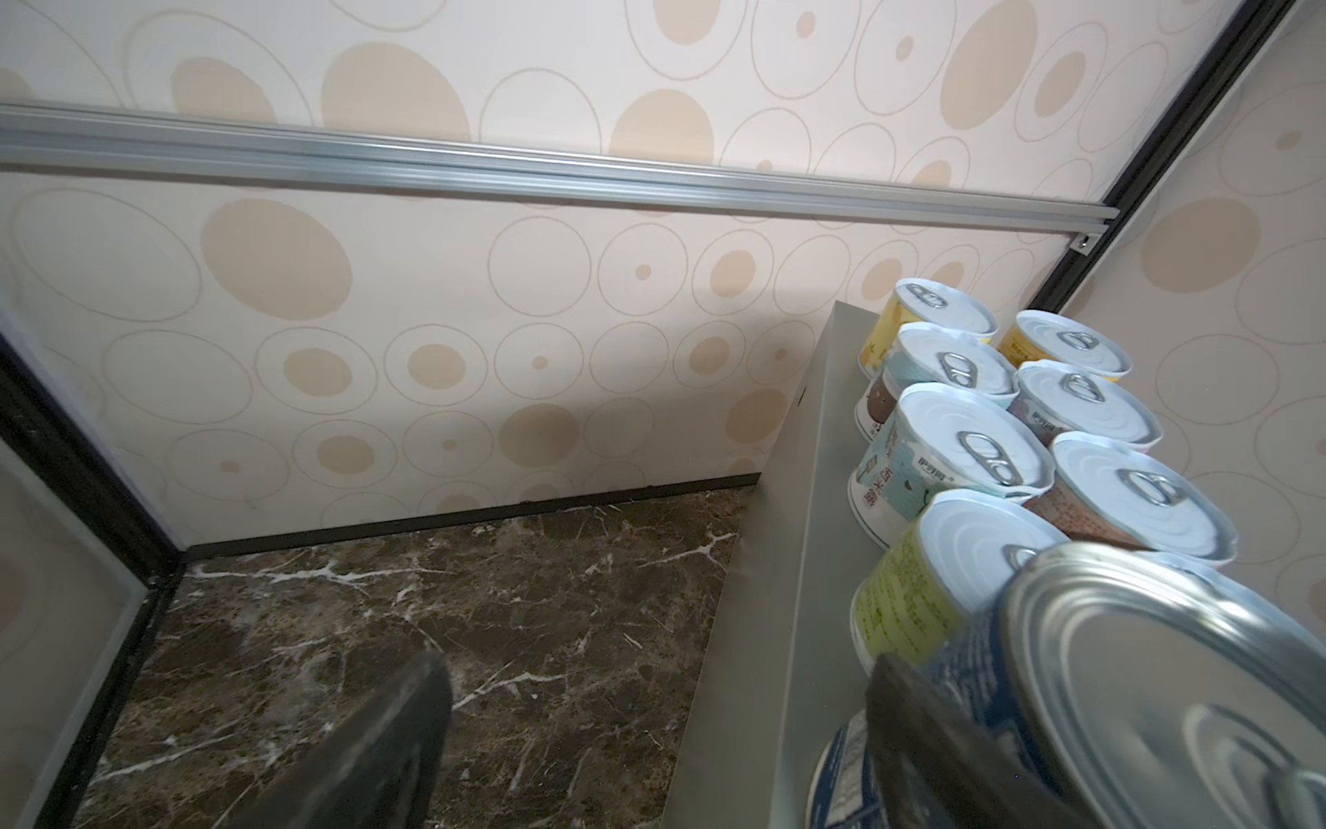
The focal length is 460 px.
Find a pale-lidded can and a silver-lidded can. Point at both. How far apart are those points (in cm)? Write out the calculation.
Pale-lidded can: at (932, 352), depth ≈ 29.0 cm
Silver-lidded can: at (1065, 398), depth ≈ 27.8 cm
Difference in the image plane ≈ 7.8 cm
Depth difference = 29.0 − 27.8 = 1.2 cm
Distance = √(difference in the image plane² + depth difference²) = √(7.8² + 1.2²) = 7.9 cm
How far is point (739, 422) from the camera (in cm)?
73.0
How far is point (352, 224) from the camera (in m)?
0.404
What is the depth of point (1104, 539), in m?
0.207
